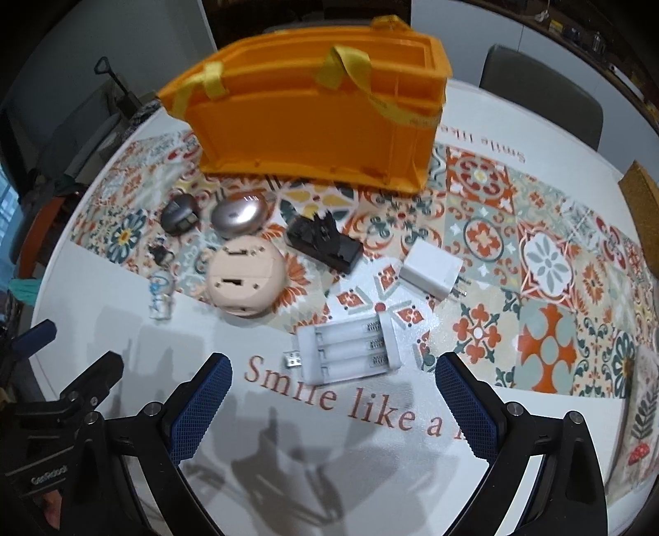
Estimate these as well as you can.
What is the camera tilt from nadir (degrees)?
approx. 26 degrees
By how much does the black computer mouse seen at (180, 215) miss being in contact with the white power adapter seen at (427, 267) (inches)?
approx. 8.8 inches
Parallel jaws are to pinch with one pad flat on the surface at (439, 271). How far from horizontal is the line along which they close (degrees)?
approx. 87 degrees
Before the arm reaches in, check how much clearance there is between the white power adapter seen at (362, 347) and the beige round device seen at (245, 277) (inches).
approx. 1.2 inches
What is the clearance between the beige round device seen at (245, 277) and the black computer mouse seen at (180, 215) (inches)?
approx. 3.3 inches
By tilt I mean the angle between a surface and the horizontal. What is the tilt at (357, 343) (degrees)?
approx. 4 degrees
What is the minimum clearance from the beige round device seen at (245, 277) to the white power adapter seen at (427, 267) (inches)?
approx. 3.7 inches
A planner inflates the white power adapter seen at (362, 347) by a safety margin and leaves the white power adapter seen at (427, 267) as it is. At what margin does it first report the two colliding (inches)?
approx. 1.4 inches
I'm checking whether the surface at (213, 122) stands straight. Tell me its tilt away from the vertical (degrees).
approx. 11 degrees
